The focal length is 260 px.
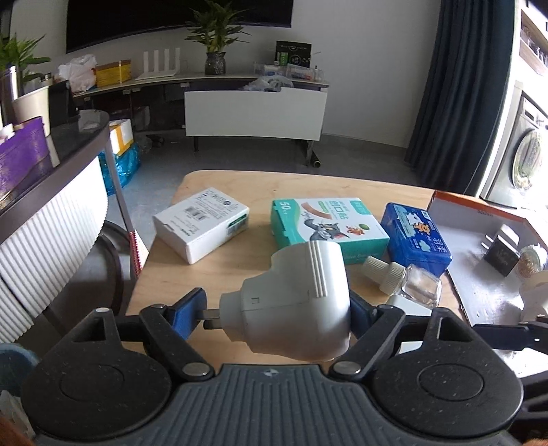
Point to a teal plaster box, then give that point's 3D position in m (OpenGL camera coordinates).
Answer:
(329, 226), at (0.051, 0.007, -0.233)

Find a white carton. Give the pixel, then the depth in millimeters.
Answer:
(202, 226), 227 millimeters

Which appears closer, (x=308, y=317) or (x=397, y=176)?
(x=308, y=317)

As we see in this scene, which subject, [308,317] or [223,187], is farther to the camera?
[223,187]

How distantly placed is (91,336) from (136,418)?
0.048 meters

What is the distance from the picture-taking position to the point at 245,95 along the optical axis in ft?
3.021

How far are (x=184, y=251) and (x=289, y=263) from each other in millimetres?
140

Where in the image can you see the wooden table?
(240, 192)

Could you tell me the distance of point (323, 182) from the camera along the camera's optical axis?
14.40 inches

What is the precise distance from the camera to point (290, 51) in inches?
43.46

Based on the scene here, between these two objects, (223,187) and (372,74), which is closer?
(223,187)

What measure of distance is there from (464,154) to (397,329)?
1348 mm

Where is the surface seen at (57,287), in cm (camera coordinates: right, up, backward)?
(-36.3, -8.9, -31.0)

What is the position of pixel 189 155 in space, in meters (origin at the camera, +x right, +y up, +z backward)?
(-0.440, 0.414, -1.251)

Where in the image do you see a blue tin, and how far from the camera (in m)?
(416, 238), 0.226 m

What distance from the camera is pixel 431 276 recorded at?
0.657ft

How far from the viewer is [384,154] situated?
1.544 m

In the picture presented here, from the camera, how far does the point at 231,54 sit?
3.693ft

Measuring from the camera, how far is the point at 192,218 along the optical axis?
23.5 centimetres

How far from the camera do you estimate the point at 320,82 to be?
3.429 feet

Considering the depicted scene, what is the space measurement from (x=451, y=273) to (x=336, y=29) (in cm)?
143.5
